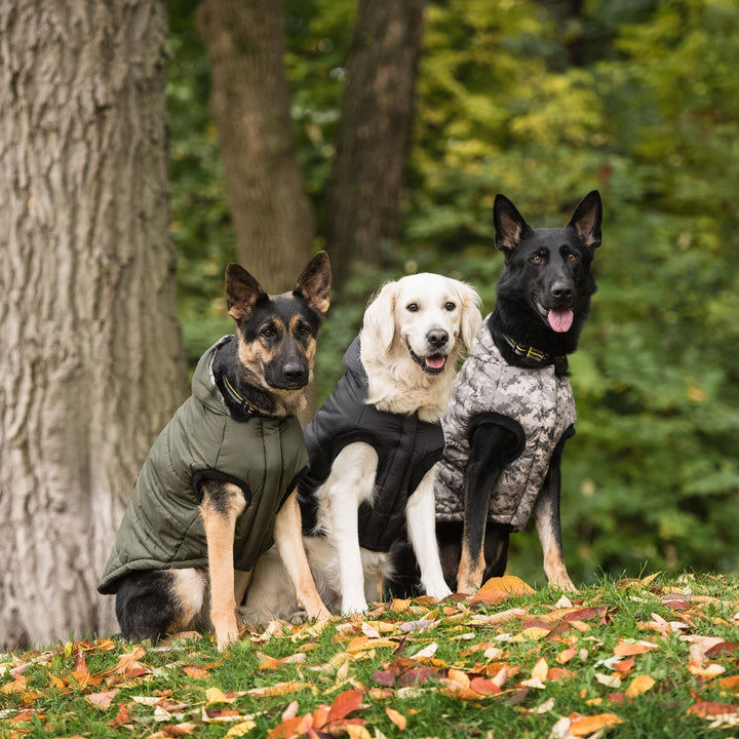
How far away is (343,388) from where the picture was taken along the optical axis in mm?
4965

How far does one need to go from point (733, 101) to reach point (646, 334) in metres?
4.12

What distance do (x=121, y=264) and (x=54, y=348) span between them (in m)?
0.69

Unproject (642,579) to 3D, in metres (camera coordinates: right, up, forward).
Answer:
(1.54, -1.19, 5.06)

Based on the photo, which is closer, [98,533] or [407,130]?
[98,533]

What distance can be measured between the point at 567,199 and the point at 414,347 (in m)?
7.80

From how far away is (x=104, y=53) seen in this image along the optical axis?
5781 mm

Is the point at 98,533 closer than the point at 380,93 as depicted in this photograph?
Yes

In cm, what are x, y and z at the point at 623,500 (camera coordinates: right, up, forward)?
(324, -167, 1141)

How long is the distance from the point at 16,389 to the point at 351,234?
22.4ft

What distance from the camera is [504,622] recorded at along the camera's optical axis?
159 inches

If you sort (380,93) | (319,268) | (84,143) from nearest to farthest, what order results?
(319,268), (84,143), (380,93)

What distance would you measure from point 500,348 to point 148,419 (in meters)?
2.37

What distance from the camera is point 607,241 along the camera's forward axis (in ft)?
39.4

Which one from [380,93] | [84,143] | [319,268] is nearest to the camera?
[319,268]

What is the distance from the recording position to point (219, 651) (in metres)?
4.33

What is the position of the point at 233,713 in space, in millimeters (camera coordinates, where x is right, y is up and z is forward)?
(-508, -1285, 3342)

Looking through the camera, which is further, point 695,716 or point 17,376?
point 17,376

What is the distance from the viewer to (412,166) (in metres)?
13.8

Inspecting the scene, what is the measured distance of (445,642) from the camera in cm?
382

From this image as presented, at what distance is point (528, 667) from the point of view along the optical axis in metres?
3.40

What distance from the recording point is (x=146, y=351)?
19.4 feet

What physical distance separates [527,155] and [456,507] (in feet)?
26.3
